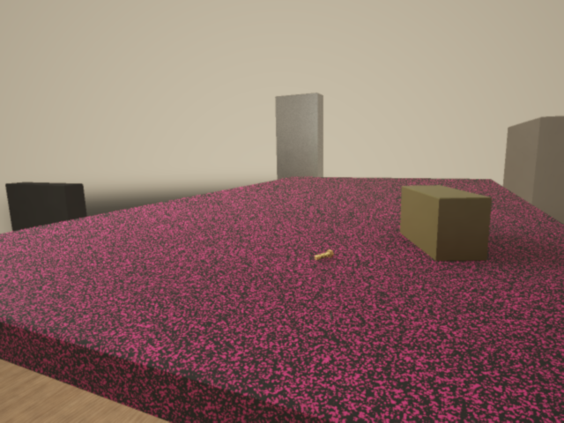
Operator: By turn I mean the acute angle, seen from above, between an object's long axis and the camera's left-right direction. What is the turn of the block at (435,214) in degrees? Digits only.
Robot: 88
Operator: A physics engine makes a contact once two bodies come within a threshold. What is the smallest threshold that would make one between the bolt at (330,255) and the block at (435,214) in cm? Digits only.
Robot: 8.4
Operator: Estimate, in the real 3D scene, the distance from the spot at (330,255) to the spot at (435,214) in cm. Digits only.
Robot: 9.6
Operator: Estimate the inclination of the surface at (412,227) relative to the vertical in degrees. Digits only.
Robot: 0
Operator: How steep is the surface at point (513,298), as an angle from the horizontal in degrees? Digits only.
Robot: 0
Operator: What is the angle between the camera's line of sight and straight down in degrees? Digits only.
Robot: 80
